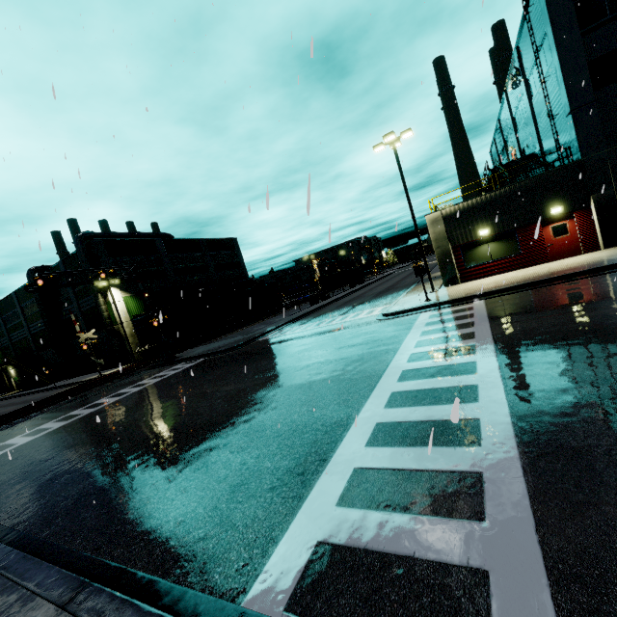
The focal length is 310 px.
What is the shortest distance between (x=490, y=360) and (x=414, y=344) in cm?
330

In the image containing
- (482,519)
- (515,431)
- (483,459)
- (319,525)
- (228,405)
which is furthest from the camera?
(228,405)

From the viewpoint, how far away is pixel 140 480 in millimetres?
6891

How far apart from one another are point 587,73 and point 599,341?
55.5 ft

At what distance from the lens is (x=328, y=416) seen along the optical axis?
23.6 feet

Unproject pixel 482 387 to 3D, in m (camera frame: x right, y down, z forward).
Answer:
(3.61, 1.63, 6.39)

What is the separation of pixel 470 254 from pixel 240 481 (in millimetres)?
19324

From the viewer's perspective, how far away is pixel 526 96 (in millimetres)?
22781

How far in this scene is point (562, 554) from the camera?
2.86 metres

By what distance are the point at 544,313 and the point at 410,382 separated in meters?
5.65

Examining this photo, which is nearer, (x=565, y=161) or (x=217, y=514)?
(x=217, y=514)

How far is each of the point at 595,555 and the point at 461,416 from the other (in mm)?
2805

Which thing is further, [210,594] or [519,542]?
[210,594]

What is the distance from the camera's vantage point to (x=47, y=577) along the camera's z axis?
166 inches

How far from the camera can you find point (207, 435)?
8312mm

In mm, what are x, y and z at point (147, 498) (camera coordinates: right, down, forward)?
(-3159, 3725, 6035)

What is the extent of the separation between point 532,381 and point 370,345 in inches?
264

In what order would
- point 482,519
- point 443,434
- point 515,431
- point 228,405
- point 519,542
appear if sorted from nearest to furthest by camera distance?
point 519,542
point 482,519
point 515,431
point 443,434
point 228,405

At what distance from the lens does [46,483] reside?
8391 millimetres

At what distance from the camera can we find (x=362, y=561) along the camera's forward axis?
3.39 m

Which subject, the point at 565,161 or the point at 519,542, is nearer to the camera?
the point at 519,542

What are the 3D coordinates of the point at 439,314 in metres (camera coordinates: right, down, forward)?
(6.03, 0.29, 14.25)

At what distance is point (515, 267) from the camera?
733 inches
